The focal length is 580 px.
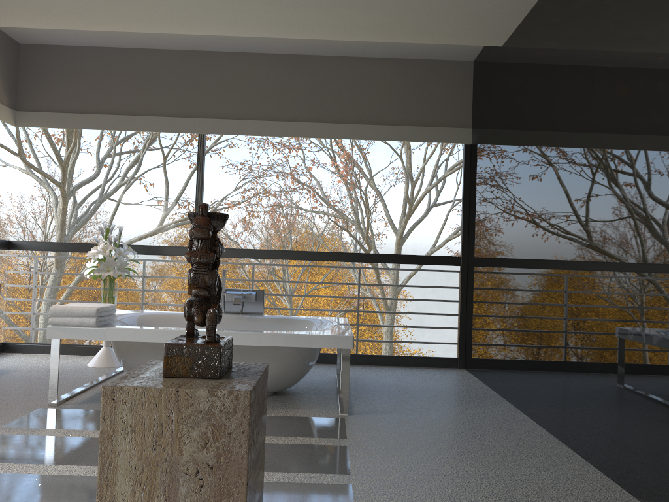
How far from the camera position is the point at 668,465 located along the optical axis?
225 cm

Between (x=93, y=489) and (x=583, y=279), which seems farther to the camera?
(x=583, y=279)

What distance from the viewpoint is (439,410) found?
12.8 feet

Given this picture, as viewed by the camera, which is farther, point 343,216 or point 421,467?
point 343,216

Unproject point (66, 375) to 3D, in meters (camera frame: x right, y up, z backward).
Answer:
(-2.13, -1.04, -4.61)

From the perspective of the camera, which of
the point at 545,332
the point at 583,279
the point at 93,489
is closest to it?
the point at 93,489

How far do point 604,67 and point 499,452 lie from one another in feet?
6.70

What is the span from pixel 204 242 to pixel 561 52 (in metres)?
2.99

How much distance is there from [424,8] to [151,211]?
15.5ft

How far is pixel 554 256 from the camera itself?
3457mm

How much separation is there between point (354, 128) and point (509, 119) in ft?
5.47

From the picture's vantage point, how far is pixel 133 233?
24.6 feet

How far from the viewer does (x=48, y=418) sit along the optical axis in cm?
338

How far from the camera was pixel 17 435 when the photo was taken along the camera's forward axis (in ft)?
9.99

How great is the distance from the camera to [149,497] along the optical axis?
3.66 ft

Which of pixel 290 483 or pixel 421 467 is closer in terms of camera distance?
pixel 290 483

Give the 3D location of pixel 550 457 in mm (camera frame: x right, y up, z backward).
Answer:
(1111, -1093, -2980)

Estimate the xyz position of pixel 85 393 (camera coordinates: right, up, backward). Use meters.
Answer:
(-1.73, -1.03, -4.02)

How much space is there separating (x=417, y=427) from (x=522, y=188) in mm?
1819

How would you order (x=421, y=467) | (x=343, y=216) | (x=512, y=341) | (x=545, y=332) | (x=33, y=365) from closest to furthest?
(x=421, y=467) → (x=545, y=332) → (x=512, y=341) → (x=33, y=365) → (x=343, y=216)

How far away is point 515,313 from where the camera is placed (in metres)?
4.15

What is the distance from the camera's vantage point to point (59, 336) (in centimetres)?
368

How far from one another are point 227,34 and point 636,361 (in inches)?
149
